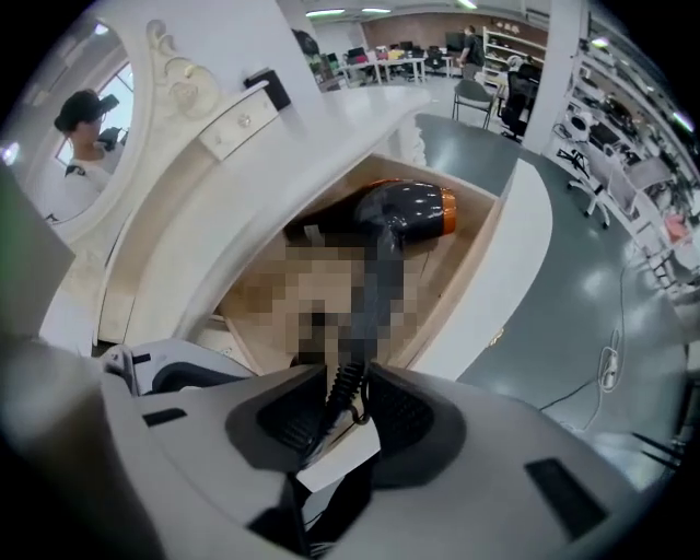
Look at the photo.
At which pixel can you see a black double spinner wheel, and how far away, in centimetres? Black double spinner wheel not found
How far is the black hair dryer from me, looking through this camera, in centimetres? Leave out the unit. 15.2
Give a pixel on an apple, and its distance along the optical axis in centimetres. Not in the image
